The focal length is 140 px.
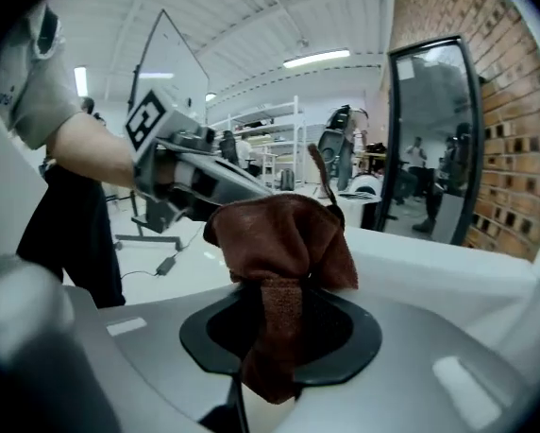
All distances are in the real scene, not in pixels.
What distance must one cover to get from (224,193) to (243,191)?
0.059 feet

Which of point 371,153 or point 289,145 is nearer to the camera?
point 371,153

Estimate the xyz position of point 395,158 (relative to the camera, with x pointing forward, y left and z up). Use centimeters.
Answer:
(44.1, -52.0, 24.0)

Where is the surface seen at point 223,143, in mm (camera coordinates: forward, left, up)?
(2448, 897, 1365)

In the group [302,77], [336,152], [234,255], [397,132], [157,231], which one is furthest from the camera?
[302,77]

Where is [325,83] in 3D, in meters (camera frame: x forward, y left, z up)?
(2.481, -1.278, 3.197)

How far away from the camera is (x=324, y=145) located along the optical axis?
1.713m

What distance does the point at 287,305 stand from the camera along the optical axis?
0.283ft

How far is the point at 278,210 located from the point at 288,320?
0.251 feet

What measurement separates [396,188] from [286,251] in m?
0.660

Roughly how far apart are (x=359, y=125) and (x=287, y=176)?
1602 mm

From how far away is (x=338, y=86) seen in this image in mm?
2384

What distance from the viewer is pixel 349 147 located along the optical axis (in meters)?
1.650

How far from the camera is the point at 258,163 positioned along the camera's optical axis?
2.848 meters

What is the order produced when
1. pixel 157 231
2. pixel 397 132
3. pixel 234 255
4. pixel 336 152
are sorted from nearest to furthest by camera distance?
pixel 234 255, pixel 157 231, pixel 397 132, pixel 336 152

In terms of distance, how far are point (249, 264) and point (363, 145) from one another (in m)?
2.409

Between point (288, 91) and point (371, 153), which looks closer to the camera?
point (371, 153)

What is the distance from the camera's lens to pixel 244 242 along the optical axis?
0.098 meters

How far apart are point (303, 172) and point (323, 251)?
3572mm

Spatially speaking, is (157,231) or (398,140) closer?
(157,231)

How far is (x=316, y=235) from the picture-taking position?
95mm

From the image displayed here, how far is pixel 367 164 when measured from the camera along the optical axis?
6.552ft

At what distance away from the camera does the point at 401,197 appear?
0.460 metres
